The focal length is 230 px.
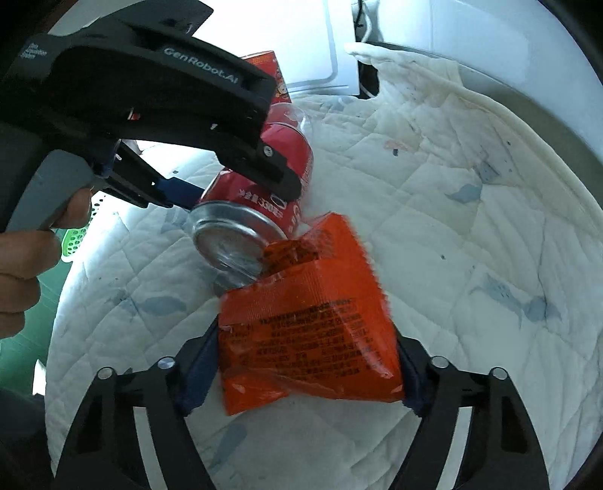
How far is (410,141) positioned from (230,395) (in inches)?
11.05

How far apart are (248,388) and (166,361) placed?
45mm

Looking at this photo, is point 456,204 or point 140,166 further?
point 456,204

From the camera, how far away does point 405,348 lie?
0.08 meters

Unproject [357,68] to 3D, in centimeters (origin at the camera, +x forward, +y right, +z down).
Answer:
(28.6, 9.6, -31.8)

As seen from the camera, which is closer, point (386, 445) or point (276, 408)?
point (386, 445)

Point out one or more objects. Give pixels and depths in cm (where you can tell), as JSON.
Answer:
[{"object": "can", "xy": [260, 204], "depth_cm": 11.8}, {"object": "green perforated basket", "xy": [75, 238]}, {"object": "orange snack wrapper", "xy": [313, 339], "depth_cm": 7.9}, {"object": "white appliance", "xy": [317, 45]}]

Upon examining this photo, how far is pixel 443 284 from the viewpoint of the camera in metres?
0.12

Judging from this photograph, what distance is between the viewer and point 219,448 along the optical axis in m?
0.09

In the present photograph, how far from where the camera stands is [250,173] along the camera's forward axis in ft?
0.37

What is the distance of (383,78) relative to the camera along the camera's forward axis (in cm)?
22.2

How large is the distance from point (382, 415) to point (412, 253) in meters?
0.10

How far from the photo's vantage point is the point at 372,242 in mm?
151

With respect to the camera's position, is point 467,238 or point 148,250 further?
point 148,250

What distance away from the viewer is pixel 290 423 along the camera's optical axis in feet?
0.31

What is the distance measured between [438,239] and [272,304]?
125 millimetres

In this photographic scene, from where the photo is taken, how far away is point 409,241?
0.15 m

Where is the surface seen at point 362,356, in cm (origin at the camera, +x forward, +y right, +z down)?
(7.3, 2.1, 3.4)
